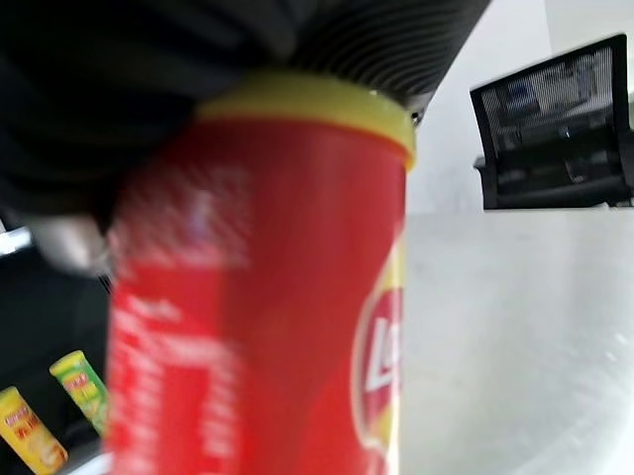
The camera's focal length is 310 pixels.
- range to the surface at column 262, row 359: 0.060 meters.
- measured depth of the surface at column 370, row 205: 0.066 meters.
- farthest of the surface at column 257, row 407 and the surface at column 523, row 196: The surface at column 523, row 196.
- depth at the surface at column 393, row 277: 0.071 meters.
